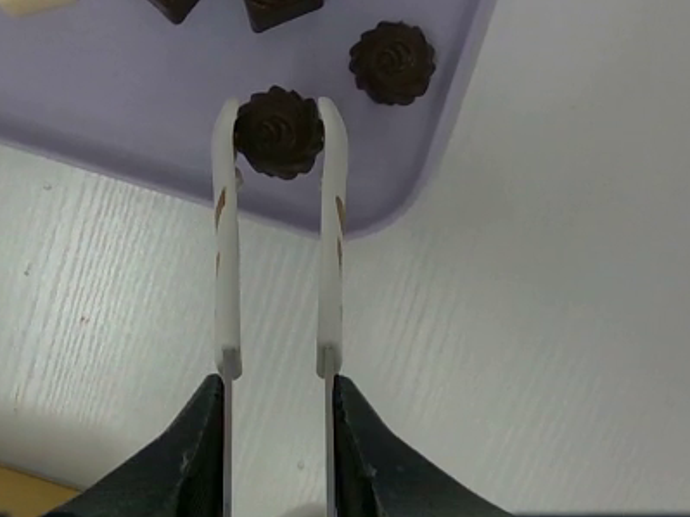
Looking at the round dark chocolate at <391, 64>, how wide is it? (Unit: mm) 29mm
